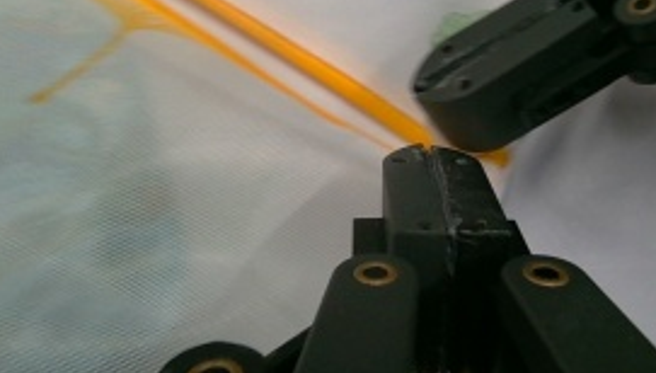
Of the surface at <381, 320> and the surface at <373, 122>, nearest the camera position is the surface at <381, 320>.
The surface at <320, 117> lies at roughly 0.141 metres from the camera.
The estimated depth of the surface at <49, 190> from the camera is 0.118 metres.
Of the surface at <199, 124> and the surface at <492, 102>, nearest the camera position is the surface at <492, 102>.
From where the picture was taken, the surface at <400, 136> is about 0.142 metres away.
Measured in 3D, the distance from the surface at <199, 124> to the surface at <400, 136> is 0.052 metres.
